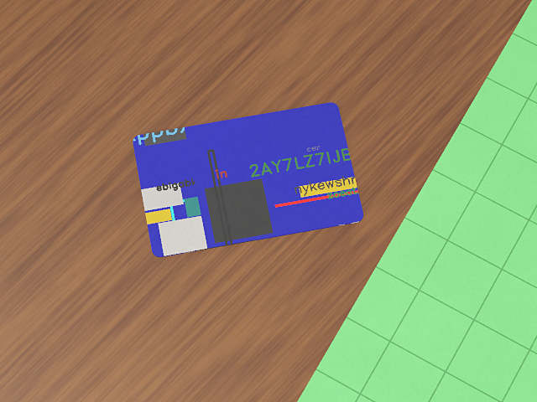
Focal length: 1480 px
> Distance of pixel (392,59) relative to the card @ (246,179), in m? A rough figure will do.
0.08 m
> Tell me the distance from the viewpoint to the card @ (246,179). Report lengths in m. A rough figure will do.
0.60 m
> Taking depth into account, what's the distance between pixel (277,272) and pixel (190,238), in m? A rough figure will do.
0.04 m
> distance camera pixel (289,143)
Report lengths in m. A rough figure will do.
0.61 m
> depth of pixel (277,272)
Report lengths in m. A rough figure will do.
0.59 m
